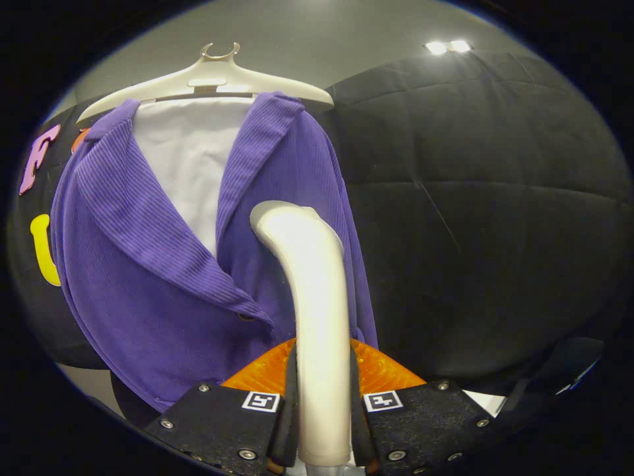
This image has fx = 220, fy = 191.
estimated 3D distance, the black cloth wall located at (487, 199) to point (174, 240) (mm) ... 628
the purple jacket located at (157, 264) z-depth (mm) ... 127
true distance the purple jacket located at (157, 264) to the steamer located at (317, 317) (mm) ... 122
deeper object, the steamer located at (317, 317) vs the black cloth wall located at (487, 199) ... black cloth wall
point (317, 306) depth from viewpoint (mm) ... 117
